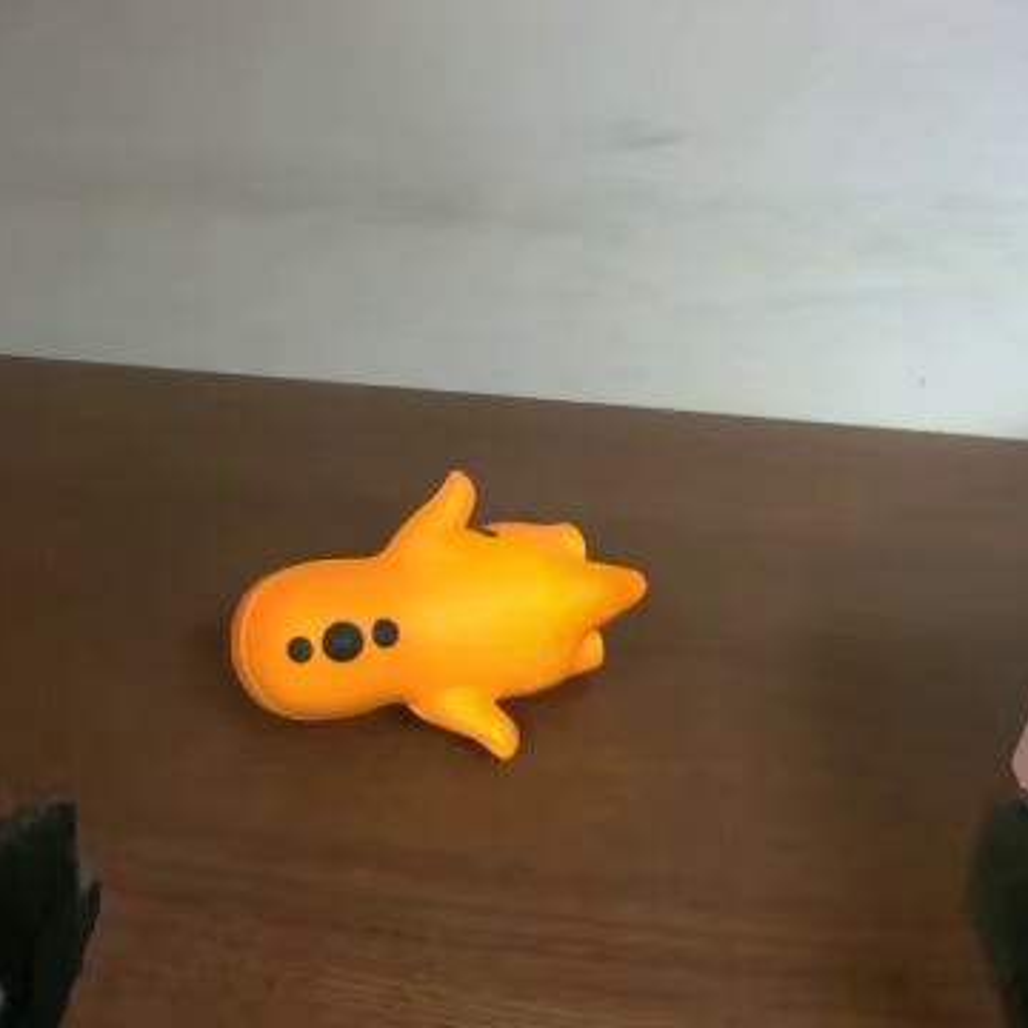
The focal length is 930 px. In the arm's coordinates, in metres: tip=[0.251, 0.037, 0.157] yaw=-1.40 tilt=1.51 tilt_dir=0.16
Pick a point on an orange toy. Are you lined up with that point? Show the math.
Orange toy: at (444, 626)
Going straight down, the gripper lands: below the image
Offset right in the image ≈ -0.029 m
Offset up in the image ≈ 0.196 m
Image right, in the arm's axes = (cos(yaw), sin(yaw)) = (cos(-1.40), sin(-1.40)) = (0.170, -0.985)
Image up, in the arm's axes = (-sin(yaw), cos(yaw)) = (0.985, 0.170)
Move = offset right * image right + offset up * image up = -0.029 * (0.170, -0.985) + 0.196 * (0.985, 0.170) = (0.188, 0.062) m
New position = tip + move = (0.251, 0.037) + (0.188, 0.062) = (0.439, 0.099) m
Length of the move = sqrt(0.188^2 + 0.062^2) = 0.198 m
Lined up (within 0.02 m)? 0.198 >= 0.02, so no
